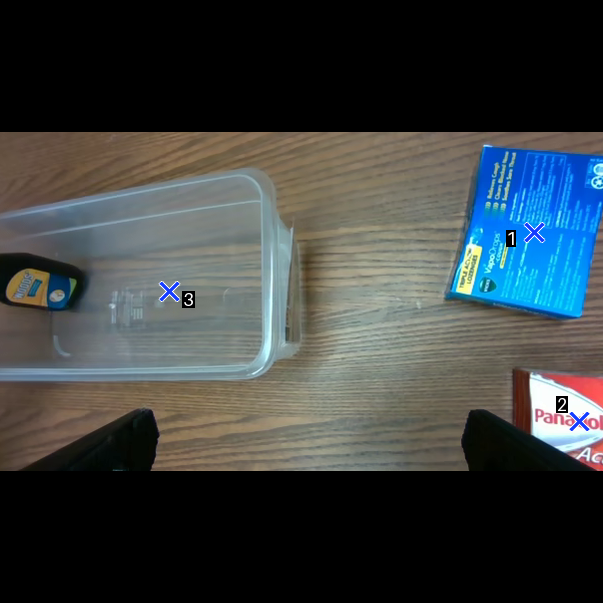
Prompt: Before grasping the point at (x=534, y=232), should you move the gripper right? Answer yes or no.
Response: yes

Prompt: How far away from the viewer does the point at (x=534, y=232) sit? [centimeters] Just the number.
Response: 21.9

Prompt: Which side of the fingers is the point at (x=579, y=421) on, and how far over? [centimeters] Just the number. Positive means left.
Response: -17.1

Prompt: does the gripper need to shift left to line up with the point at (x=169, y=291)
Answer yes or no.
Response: yes

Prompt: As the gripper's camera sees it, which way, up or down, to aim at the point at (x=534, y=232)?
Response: up

